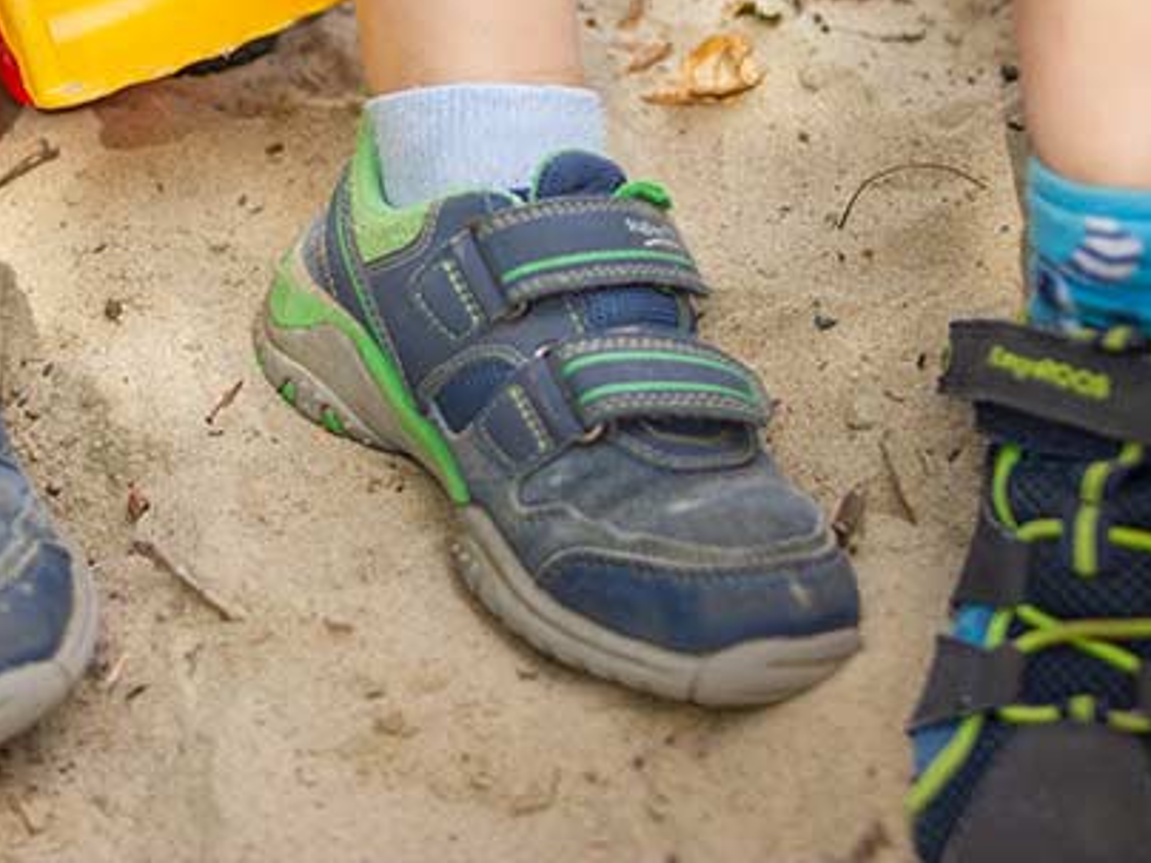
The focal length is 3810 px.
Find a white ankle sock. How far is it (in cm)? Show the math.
Position in the image: (477, 135)
Opposite edges: (380, 152), (605, 118)
Size in the image = sqrt((605 - 380)^2 + (152 - 118)^2) = 228 px
Actual size ≈ 5.4 cm
Distance from the camera = focal length * actual size / size in the image = 3810 * 5.4 / 228 = 90.2 cm
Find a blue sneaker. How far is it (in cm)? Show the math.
Position in the image: (571, 425)
Opposite edges: (337, 192), (816, 676)
Size in the image = sqrt((816 - 337)^2 + (676 - 192)^2) = 681 px
Actual size ≈ 15.5 cm
Distance from the camera = focal length * actual size / size in the image = 3810 * 15.5 / 681 = 86.7 cm
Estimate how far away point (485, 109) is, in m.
0.901
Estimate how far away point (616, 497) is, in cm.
84.8
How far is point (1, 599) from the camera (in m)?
0.828
